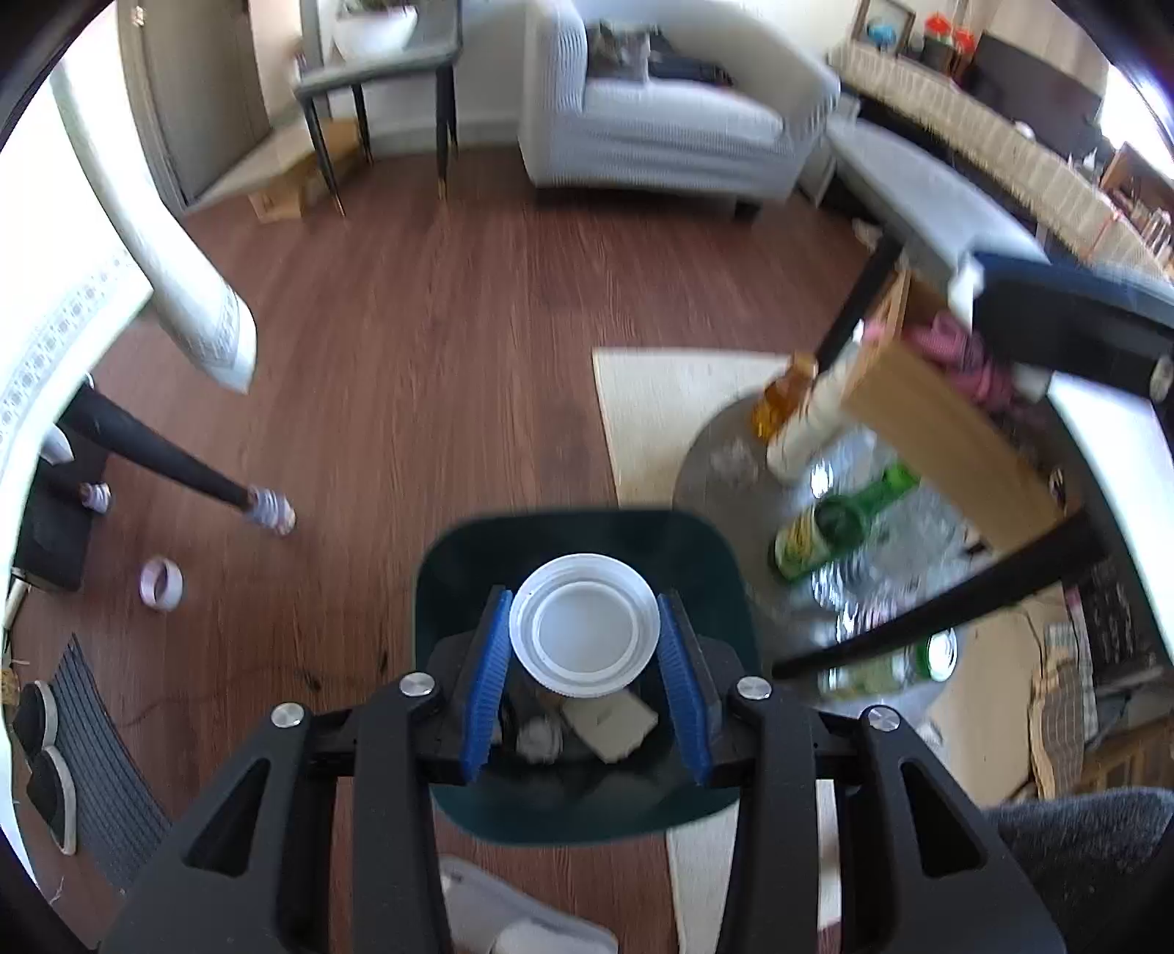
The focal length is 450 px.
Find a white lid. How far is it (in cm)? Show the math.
Location: (582, 632)
Endpoints: (527, 671), (643, 578)
Apparent size = sqrt((643 - 527)^2 + (671 - 578)^2) = 149 px
Physical size: about 4.2 cm
Depth = focal length * physical size / apparent size = 450 * 4.2 / 149 = 12.7 cm
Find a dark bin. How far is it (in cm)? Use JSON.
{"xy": [704, 557], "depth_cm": 33.2}
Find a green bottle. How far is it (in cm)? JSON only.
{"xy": [837, 517], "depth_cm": 36.4}
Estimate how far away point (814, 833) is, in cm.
4.2
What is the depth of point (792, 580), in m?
0.436
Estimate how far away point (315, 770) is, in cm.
5.7
